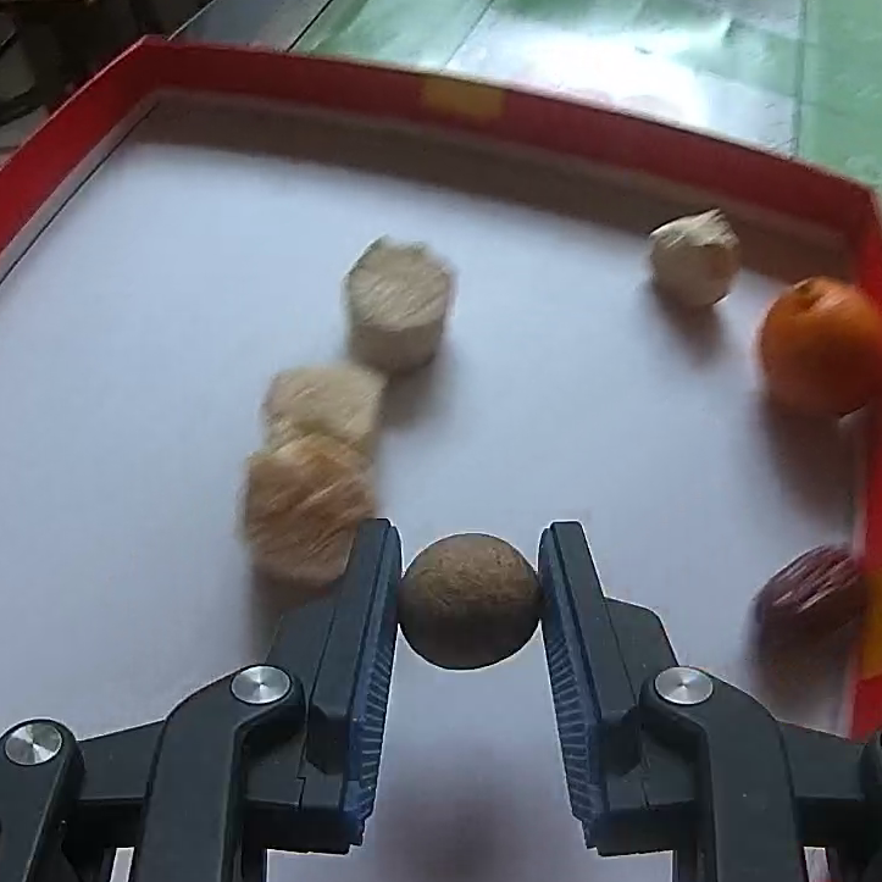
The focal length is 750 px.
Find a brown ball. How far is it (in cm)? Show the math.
Pixel: (471, 593)
Opposite edges: (469, 534), (469, 669)
Size in pixels = 669 - 534 = 135 px
Real size ~ 2.1 cm
Distance = focal length * real size / size in pixels = 750 * 2.1 / 135 = 11.7 cm
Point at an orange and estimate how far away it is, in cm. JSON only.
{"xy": [824, 334], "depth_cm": 16.2}
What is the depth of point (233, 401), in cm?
18.0
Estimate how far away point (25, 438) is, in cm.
17.3
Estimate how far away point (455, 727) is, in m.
0.14
